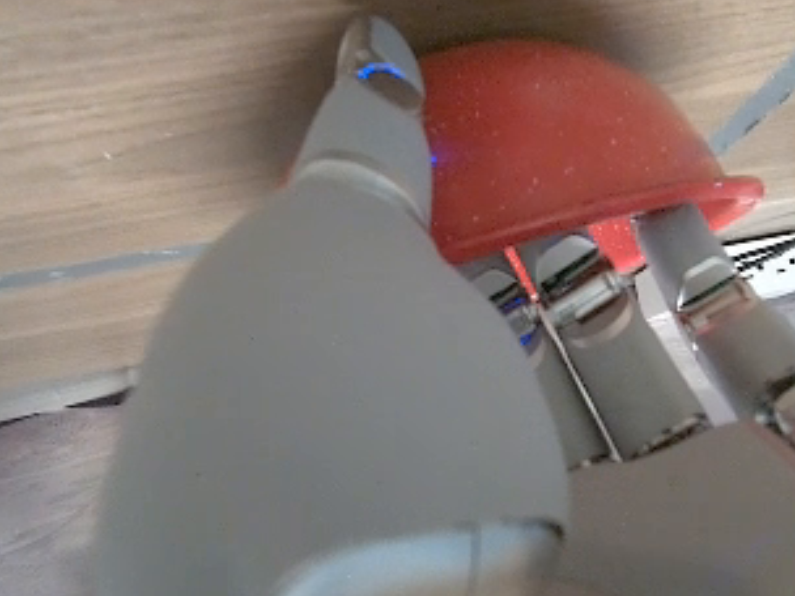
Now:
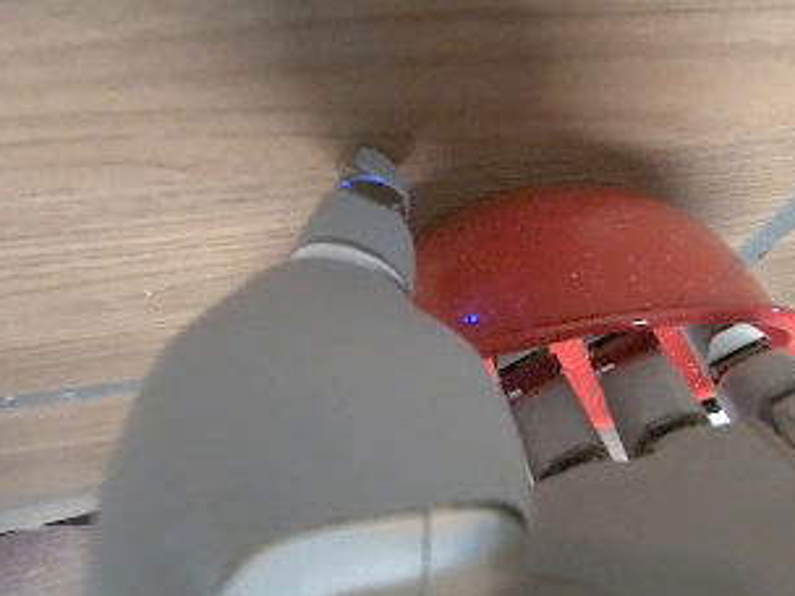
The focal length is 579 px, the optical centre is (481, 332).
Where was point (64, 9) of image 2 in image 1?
out of view
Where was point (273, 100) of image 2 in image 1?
out of view
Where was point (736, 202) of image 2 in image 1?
[756, 29]
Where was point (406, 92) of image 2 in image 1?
out of view
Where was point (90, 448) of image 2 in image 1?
[93, 331]
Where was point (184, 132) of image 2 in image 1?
out of view
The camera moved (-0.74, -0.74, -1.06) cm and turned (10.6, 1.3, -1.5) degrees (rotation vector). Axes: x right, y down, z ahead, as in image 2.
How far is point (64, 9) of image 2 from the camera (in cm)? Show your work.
In image 1: out of view, so can't triangulate
Depth ≈ 9.6 cm
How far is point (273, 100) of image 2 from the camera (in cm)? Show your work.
In image 1: out of view, so can't triangulate
Depth ≈ 12.3 cm
